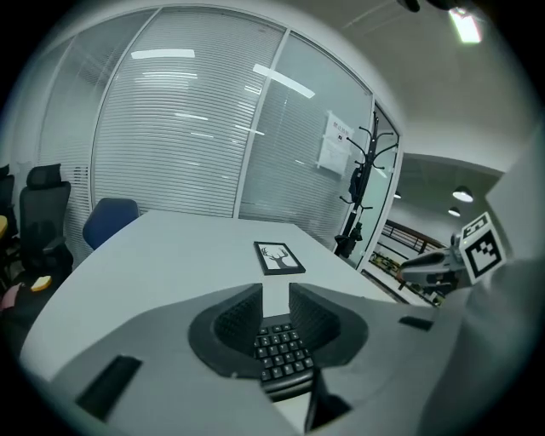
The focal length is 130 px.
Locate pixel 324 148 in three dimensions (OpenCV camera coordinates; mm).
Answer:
(395, -541, 871)

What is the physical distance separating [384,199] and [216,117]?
7.123 ft

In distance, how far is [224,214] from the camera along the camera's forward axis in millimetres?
792

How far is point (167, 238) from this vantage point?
1.338 feet

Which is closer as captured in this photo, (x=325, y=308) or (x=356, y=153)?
(x=325, y=308)

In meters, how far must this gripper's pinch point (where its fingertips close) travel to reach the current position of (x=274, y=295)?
0.244

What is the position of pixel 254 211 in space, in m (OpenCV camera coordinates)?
(-0.131, -0.050, 0.867)

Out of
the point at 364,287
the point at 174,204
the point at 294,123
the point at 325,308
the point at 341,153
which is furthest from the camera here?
the point at 341,153

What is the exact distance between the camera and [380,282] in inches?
64.50

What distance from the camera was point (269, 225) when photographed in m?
0.829

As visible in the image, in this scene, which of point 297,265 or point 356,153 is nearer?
point 297,265

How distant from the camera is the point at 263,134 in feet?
2.337

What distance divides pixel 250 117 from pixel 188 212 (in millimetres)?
690

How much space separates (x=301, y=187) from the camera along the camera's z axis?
3.054 ft

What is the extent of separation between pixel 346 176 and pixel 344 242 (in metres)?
0.607

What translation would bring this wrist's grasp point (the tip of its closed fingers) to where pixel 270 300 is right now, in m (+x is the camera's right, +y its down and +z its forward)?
(-0.015, 0.149, 0.177)

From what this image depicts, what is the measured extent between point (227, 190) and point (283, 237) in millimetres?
441

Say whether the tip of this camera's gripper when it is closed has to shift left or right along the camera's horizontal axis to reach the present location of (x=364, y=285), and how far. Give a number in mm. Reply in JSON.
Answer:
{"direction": "right", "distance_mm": 340}

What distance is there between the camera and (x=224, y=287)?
0.955ft

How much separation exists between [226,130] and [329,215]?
1.052m

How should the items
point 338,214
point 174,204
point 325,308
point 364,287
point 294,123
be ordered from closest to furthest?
point 325,308
point 364,287
point 174,204
point 294,123
point 338,214

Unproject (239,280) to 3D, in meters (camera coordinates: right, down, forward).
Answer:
(-0.093, 0.171, 0.327)

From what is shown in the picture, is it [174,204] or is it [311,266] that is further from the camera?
[174,204]

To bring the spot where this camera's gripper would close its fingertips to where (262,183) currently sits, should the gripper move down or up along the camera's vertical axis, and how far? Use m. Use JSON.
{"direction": "up", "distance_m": 0.287}

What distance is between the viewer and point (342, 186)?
1.068 m

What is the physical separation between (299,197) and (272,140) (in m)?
0.446

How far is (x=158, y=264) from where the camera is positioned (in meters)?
0.280
